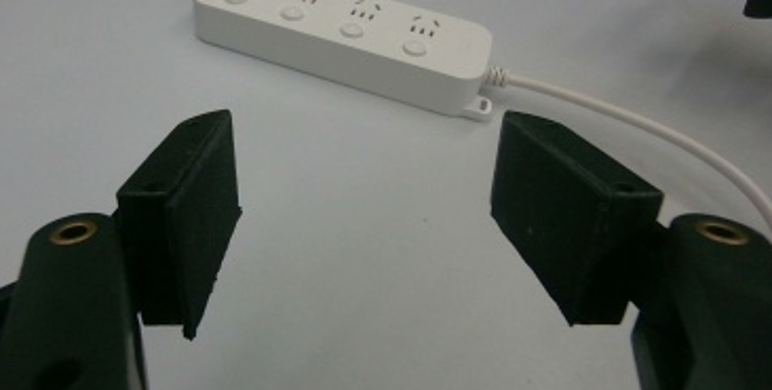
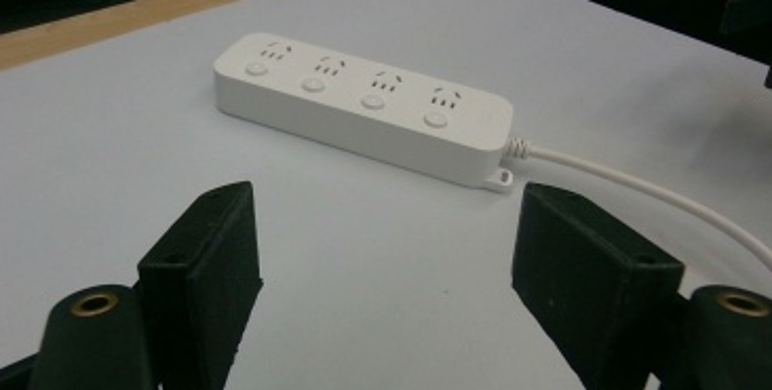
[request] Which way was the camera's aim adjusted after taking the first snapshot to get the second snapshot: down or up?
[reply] up
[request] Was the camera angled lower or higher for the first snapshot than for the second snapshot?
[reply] lower
